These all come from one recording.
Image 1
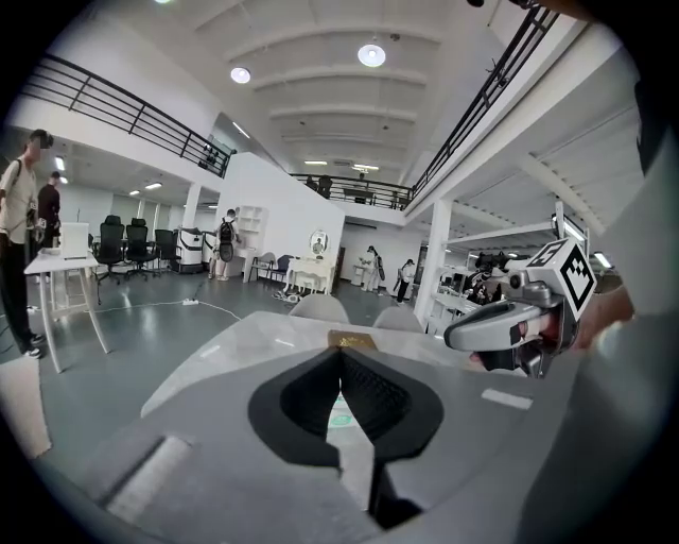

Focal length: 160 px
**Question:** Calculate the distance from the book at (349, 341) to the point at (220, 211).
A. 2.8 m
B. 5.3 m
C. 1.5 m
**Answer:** B

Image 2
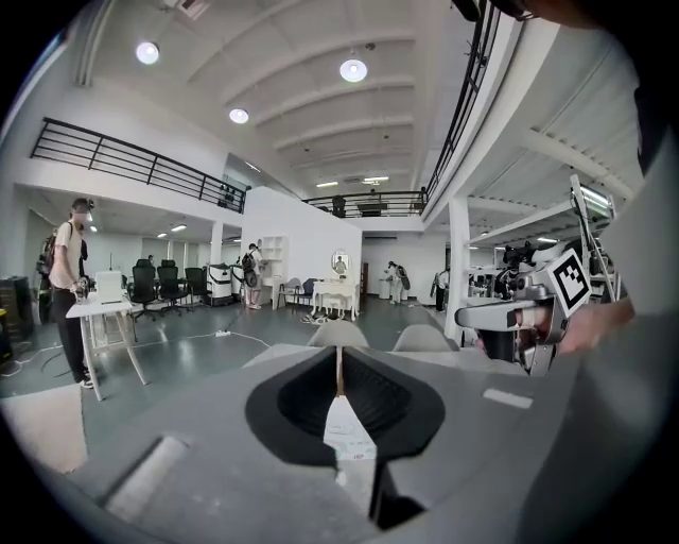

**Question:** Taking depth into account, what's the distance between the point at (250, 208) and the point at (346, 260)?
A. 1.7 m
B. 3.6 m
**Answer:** B

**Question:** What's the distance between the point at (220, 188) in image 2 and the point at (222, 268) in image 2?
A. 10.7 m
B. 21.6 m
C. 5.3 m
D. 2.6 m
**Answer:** D

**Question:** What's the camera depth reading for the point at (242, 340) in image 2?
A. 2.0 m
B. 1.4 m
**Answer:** A

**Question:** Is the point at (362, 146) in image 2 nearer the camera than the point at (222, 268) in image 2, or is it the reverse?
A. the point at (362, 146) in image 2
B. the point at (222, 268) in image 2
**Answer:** B

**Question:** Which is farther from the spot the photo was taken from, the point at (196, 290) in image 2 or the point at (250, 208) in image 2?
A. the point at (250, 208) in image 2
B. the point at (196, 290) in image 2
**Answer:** A

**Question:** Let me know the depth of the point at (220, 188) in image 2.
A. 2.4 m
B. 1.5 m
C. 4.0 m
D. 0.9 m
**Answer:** C

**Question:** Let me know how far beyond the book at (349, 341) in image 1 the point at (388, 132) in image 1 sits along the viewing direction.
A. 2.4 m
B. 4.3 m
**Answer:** B

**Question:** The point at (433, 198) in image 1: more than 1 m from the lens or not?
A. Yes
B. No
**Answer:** A

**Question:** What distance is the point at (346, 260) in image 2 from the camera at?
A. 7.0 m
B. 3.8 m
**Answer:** B

